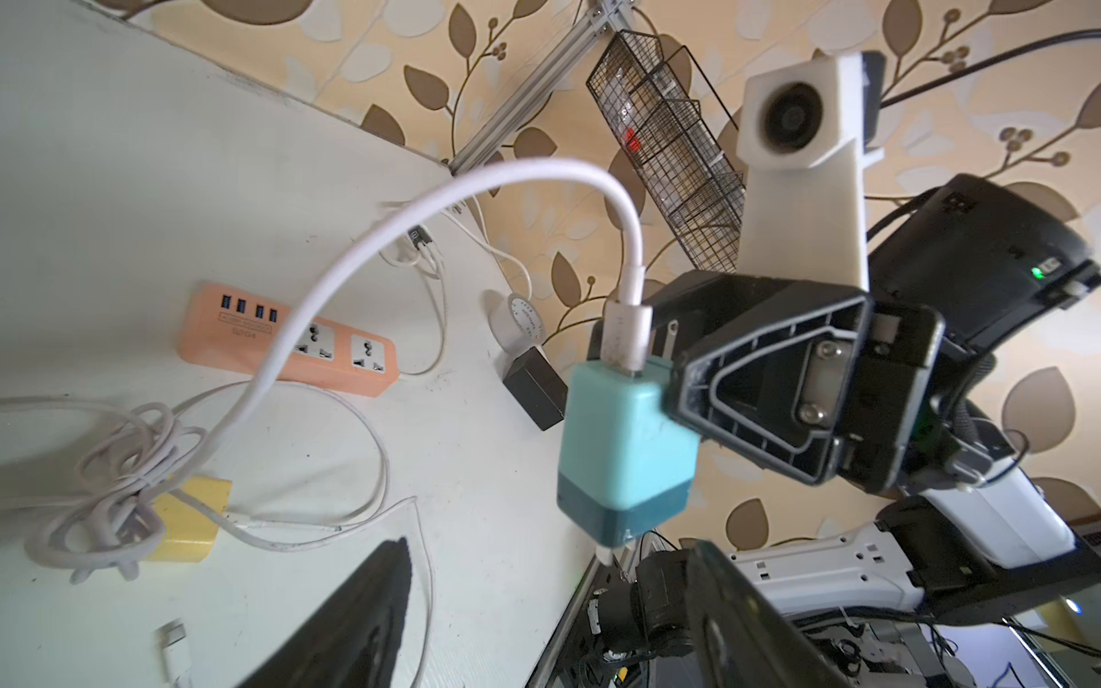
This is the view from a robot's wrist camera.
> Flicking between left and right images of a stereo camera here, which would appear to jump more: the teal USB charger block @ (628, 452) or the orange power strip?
The teal USB charger block
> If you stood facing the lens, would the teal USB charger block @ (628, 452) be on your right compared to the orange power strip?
No
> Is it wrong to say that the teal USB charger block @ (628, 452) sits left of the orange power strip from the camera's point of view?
Yes
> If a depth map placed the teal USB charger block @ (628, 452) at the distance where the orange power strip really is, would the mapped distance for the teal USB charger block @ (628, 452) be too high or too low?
Too high
